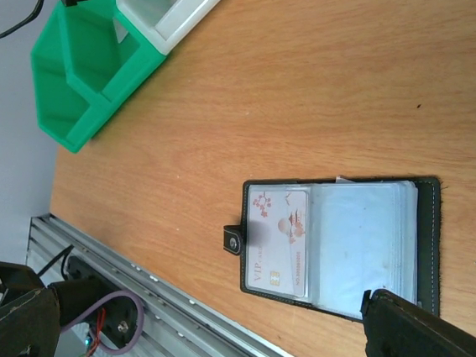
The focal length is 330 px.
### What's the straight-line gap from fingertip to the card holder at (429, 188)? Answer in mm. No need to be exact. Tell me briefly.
Distance from the fingertips to the card holder: 186 millimetres.

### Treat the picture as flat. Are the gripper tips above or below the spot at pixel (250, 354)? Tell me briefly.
The gripper tips appear above the spot at pixel (250, 354) in the picture.

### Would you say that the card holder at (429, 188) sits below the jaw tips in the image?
No.

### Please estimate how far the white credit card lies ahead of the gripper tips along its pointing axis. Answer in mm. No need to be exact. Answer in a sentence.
Ignoring sideways offset, the white credit card is ahead of the fingertips along the approach axis by 167 millimetres.

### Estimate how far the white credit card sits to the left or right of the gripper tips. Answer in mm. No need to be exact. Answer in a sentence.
I need to move sideways to line up with the white credit card, and the move is 58 millimetres right.

